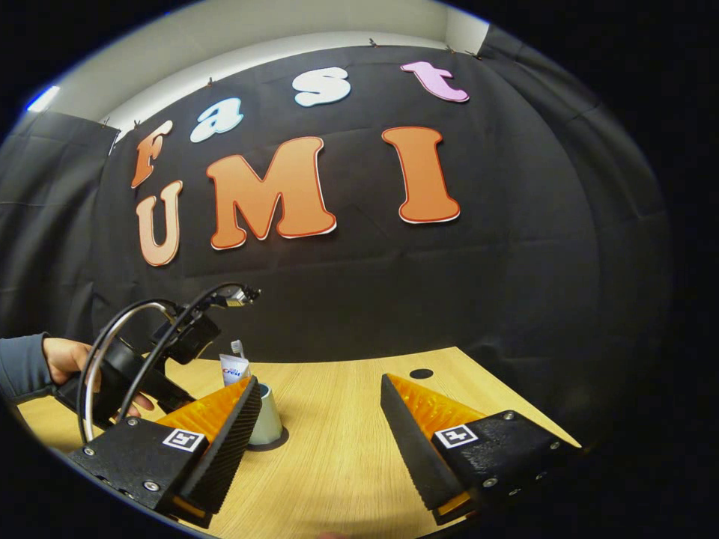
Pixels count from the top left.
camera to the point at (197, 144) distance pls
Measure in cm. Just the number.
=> 59.3
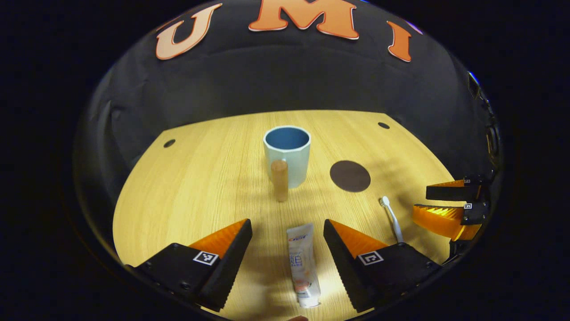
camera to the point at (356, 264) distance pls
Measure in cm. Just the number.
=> 6.8
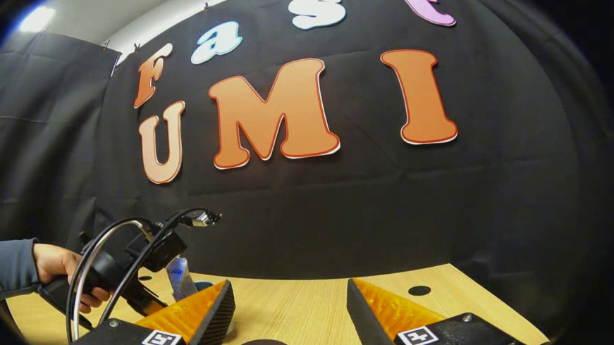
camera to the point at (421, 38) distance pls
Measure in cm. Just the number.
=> 45.8
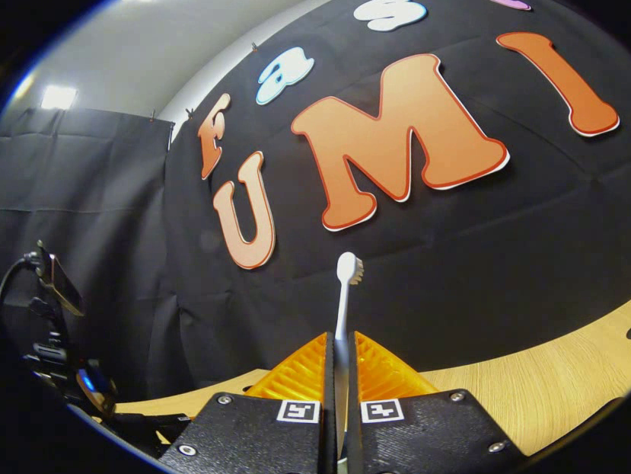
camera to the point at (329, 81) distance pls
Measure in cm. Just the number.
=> 45.3
